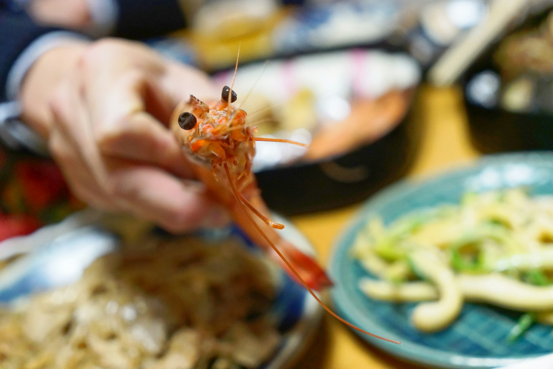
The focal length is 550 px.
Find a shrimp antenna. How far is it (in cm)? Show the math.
Pixel: (291, 266)
Edge pixels: (223, 163), (392, 342)
Size in pixels = √((392 − 223)² + (342 − 163)²) = 246 px
Actual size ≈ 8.0 cm
Distance = focal length × actual size ÷ size in pixels = 550 × 8.0 ÷ 246 = 17.9 cm
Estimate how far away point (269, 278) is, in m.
0.26
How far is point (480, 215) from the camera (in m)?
0.25
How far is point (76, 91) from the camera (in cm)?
21.5
